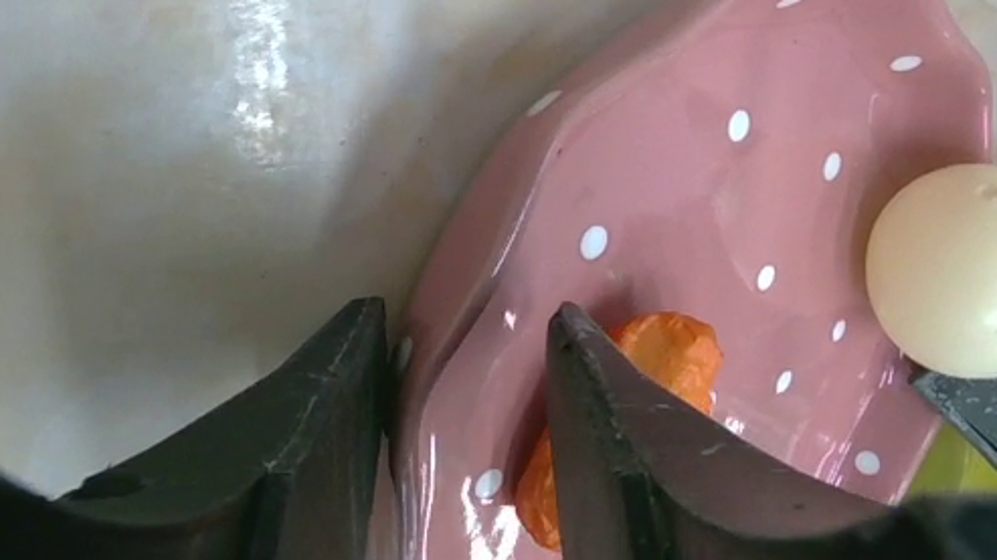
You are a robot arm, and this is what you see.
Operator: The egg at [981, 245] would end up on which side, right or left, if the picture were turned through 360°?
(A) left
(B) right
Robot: B
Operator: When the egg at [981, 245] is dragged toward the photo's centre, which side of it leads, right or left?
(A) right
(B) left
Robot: B
